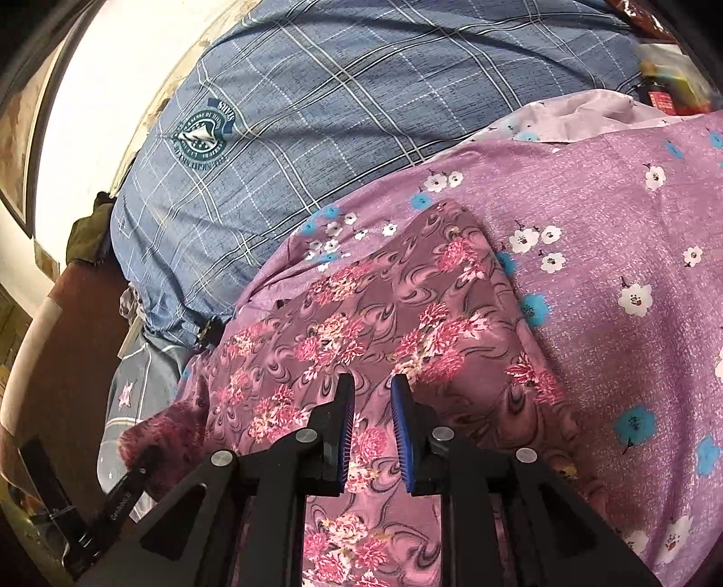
Q1. Tell me the distance from the camera to pixel <379, 355>. Tell me briefly.
A1. About 192 mm from the camera.

Q2. Estimate how far pixel <379, 355> lies from pixel <513, 129> in the physical scene. Tell me briefly.
A2. 298 mm

Q3. i need the depth for pixel <251, 111>
Tell me briefly.
A3. Around 303 mm.

Q4. Seen from the camera, which is farther off, pixel <513, 129> or pixel <260, 102>? Tell me briefly.
A4. Pixel <260, 102> is farther.

Q5. Depth estimate for pixel <407, 476>, please. Tell me briefly.
A5. It's about 72 mm away.

Q6. what is distance between pixel <181, 241> and pixel <251, 111>
Tell me briefly.
A6. approx 297 mm

Q7. Distance of pixel <278, 300> from the lens? Tell me briefly.
A7. That's 409 mm.

Q8. Could you tell me how far apart pixel <407, 476> and pixel <278, 300> really are? Tell me briefly.
A8. The distance is about 373 mm.

